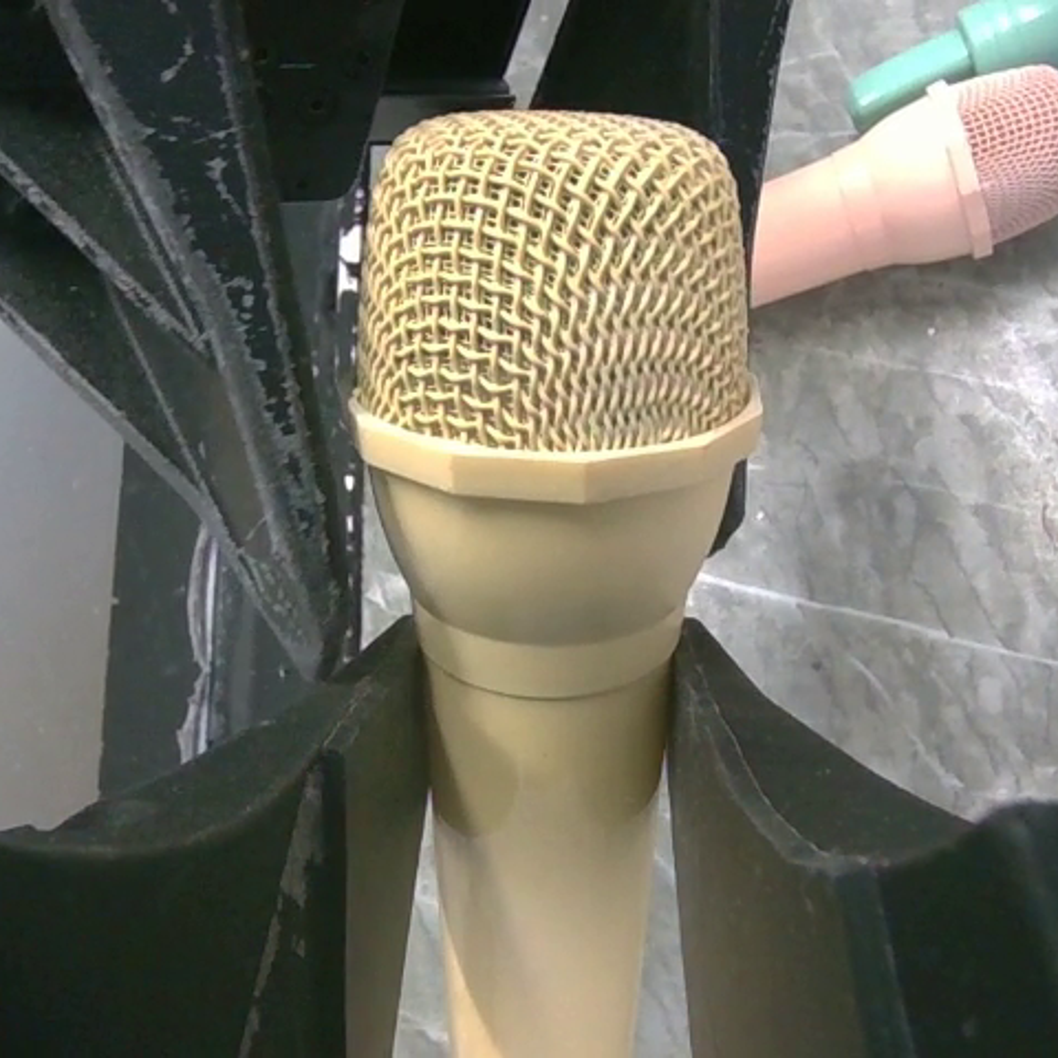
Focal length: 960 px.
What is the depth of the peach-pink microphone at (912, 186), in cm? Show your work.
True size: about 4.1 cm
Edge pixels: (897, 114), (928, 260)
Apparent size = sqrt((928 - 897)^2 + (260 - 114)^2) = 149 px
Depth = focal length * true size / apparent size = 960 * 4.1 / 149 = 26.4 cm
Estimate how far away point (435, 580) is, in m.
0.110
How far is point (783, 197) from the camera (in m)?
0.279
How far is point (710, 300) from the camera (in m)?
0.098
